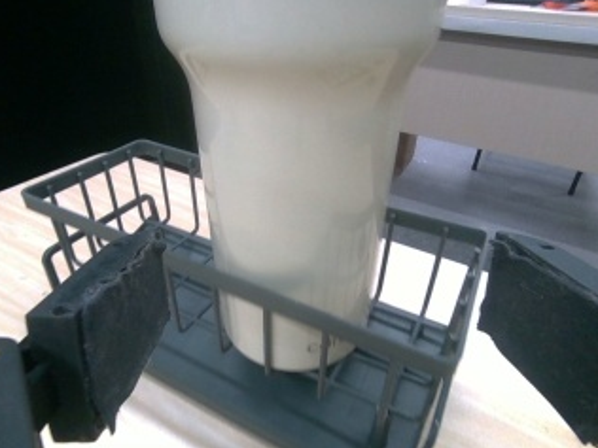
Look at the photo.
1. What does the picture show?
A tall cream-white container stands in a dark grey wire rack on a light wooden surface, with dark gripper pads on either side.
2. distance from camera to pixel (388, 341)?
approx. 14.5 centimetres
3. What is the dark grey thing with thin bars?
A wire basket or rack.
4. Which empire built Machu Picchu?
The Inca Empire built Machu Picchu.
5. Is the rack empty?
No, it isn't.
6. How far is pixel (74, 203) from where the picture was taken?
approx. 41.1 centimetres
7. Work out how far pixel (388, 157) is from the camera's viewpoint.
approx. 15.4 centimetres
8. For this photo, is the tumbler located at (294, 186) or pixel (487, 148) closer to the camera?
the tumbler located at (294, 186)
